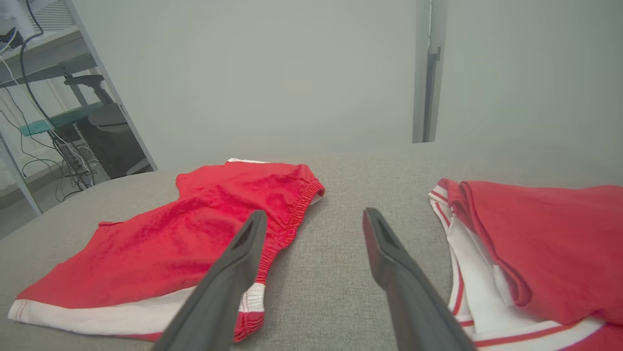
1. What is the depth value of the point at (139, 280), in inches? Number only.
9.5
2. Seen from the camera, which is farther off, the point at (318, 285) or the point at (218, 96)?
point at (218, 96)
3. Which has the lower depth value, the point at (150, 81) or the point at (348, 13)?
point at (348, 13)
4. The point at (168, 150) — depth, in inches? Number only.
32.7
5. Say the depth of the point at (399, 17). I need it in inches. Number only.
22.9
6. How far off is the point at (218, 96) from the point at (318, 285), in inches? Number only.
26.4
